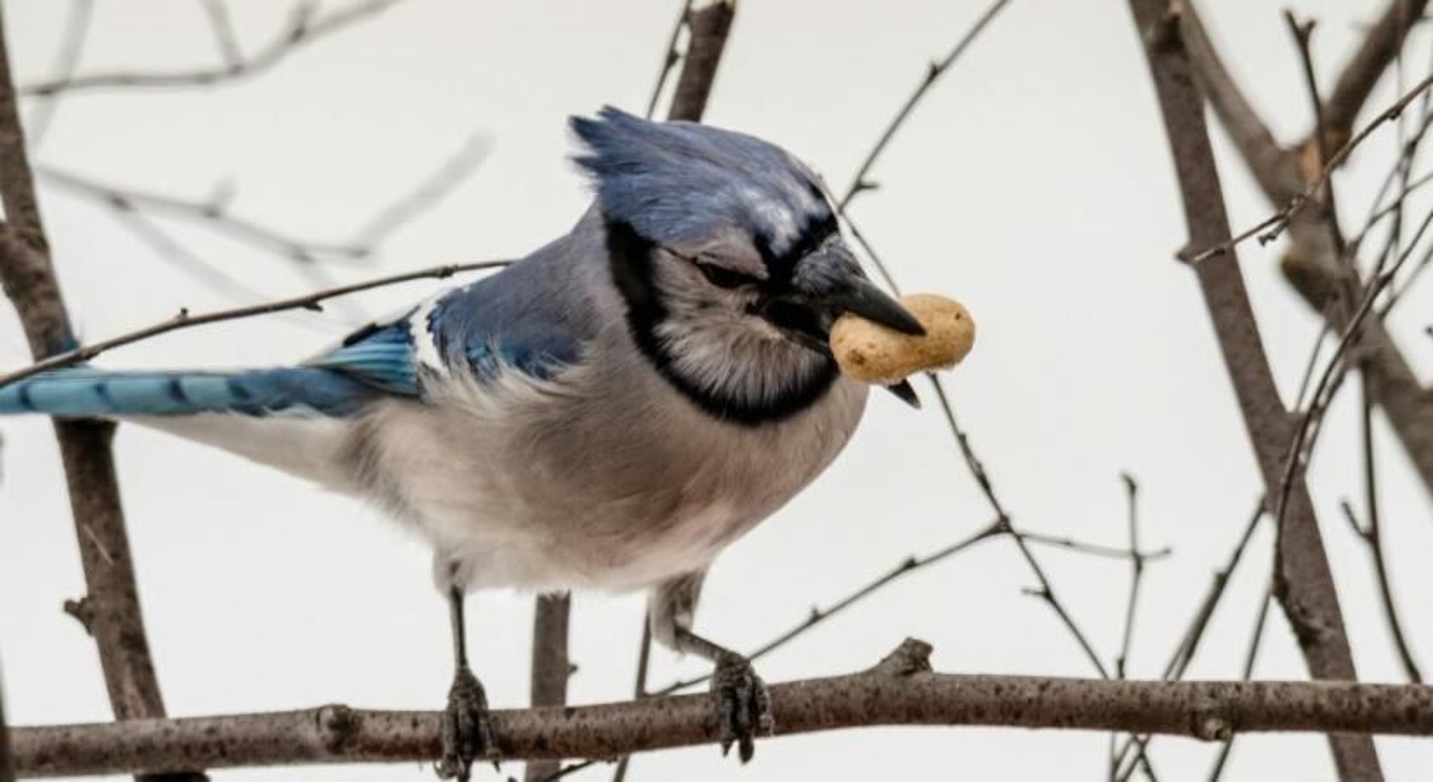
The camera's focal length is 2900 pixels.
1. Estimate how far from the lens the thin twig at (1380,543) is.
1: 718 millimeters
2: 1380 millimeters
1: 718 millimeters
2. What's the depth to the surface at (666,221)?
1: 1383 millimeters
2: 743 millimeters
2: 743 millimeters
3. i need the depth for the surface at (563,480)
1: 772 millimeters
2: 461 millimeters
1: 772 millimeters
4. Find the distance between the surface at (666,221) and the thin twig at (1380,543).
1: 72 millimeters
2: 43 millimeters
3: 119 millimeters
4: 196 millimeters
4: 196 millimeters
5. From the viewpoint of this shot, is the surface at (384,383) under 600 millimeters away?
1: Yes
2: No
2: No
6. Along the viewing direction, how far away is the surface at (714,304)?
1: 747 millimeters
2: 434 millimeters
1: 747 millimeters
